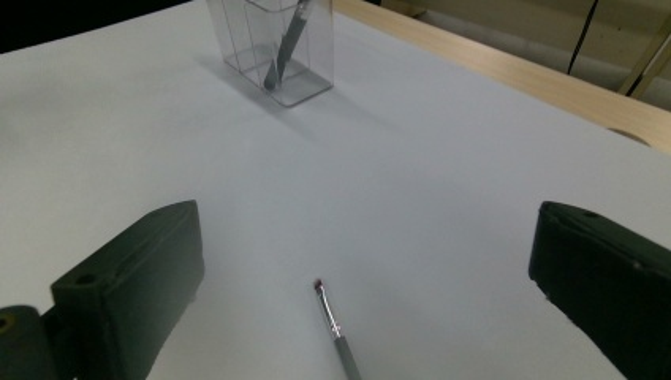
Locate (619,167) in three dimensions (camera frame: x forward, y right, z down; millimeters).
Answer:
(251, 210, -17)

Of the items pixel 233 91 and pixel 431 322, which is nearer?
pixel 431 322

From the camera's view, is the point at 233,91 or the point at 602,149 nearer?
the point at 602,149

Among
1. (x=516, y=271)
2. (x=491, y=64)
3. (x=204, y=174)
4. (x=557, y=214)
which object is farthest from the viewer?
(x=491, y=64)

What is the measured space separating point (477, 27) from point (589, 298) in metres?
1.571

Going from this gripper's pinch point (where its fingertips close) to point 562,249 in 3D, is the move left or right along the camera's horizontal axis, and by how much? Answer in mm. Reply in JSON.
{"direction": "right", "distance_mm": 43}

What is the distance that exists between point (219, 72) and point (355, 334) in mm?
299

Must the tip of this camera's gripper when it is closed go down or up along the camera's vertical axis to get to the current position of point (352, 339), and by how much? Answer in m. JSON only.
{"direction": "down", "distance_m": 0.071}

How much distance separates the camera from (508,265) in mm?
202

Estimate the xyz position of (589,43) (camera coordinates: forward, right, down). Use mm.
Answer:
(1158, 864, -496)

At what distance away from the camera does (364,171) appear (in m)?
0.257

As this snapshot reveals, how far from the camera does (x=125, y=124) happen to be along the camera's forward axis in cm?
30.4

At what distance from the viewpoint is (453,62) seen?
1.174 ft

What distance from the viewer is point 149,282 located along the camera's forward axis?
2.59 inches

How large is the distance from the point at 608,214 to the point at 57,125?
44.2cm

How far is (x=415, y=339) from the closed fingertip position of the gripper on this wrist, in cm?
10.0

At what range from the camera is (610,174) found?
9.72 inches

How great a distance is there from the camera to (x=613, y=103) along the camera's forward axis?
33.6cm

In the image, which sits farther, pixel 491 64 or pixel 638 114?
pixel 491 64

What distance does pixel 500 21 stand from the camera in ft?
4.306

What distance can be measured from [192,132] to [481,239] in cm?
24.2

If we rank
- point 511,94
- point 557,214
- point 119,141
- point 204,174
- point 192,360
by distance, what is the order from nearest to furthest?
point 557,214 < point 192,360 < point 204,174 < point 119,141 < point 511,94

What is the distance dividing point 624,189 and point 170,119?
1.186 feet

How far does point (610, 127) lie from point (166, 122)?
15.79 inches

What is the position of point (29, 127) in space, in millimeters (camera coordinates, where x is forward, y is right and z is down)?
(306, -274, -56)

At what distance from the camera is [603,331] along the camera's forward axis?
0.232 ft

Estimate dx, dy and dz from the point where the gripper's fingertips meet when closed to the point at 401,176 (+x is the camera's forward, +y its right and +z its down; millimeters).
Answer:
(140, 40, -16)
